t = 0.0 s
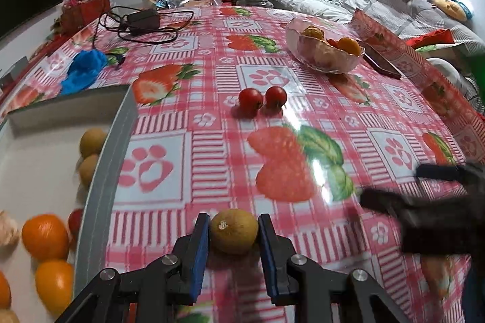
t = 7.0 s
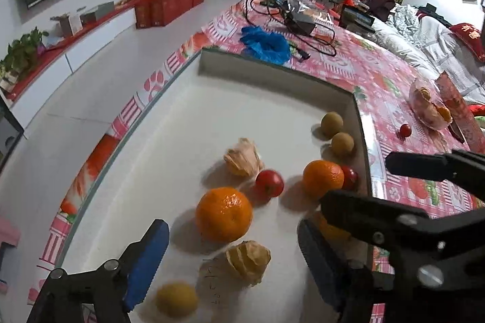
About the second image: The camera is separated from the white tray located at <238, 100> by 0.234 m.
